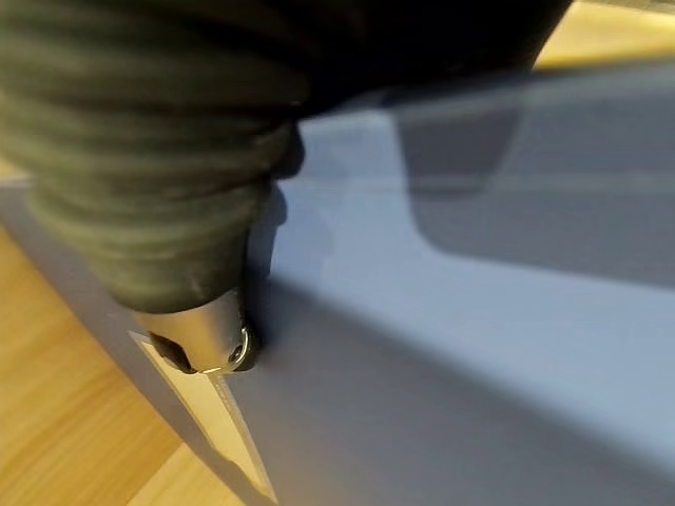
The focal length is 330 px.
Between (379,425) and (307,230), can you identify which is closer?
(307,230)

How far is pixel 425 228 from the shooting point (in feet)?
0.209

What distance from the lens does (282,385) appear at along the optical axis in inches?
5.22

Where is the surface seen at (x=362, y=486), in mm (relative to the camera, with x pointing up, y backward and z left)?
(-93, -141, -17)

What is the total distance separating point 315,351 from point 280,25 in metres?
0.084

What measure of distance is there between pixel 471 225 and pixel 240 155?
47mm

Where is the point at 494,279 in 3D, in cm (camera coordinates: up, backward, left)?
(-0.2, -6.1, -3.2)

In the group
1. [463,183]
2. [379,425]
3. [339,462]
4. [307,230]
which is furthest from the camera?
[339,462]

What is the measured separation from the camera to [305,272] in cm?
8.8

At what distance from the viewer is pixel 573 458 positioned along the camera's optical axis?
7.2 centimetres

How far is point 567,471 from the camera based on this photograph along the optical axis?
0.245 ft

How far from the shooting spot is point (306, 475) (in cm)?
17.1

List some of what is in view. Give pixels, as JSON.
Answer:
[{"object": "blue folder", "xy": [475, 317]}]

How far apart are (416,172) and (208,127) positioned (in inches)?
1.57

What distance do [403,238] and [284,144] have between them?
0.106 ft

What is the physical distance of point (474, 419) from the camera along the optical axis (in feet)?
0.270

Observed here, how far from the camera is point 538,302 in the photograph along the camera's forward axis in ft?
0.193
